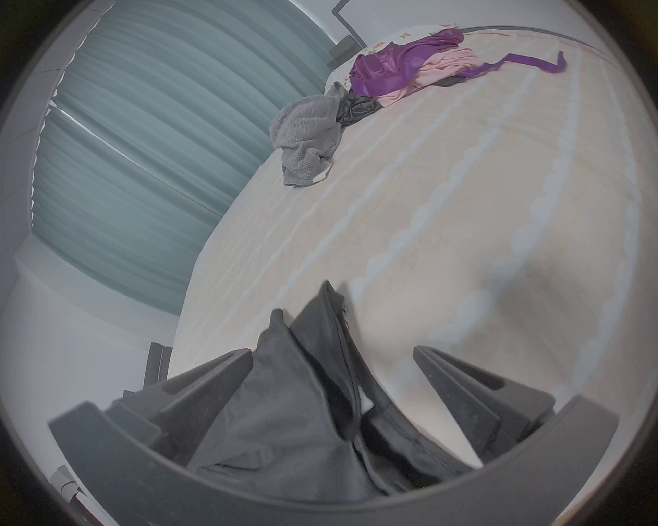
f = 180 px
Compared to the point at (355,299), how much farther from the lens is the point at (292,291)? In inches, please.
around 2.3 inches

Compared to the point at (352,211), how much farther from the lens is the point at (256,310)? In inches, please.
around 1.6 inches

Compared to the point at (343,302), how much farther from the lens is the point at (363,142)? In inches, please.
around 4.1 inches

How far apart are the point at (246,306) and the point at (355,299) in real space, point to point? In inches, please.
around 7.9 inches

What is the depth value of the point at (246,306)? In inches, please.
around 10.5 inches

Report the point-to-point distance between the point at (343,302) and the point at (352,211). In inches, please.
around 4.1 inches

From the point at (256,310), how far is the point at (363,142)? In inches, please.
around 12.4 inches

